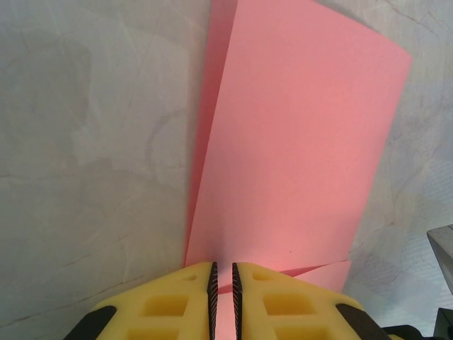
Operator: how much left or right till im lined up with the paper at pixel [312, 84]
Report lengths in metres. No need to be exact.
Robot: 0.03 m right.
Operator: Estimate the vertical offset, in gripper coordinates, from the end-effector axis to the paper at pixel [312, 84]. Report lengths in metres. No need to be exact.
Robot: 0.06 m up.
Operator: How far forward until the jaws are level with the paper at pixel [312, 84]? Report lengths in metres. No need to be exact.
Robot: Approx. 0.04 m.
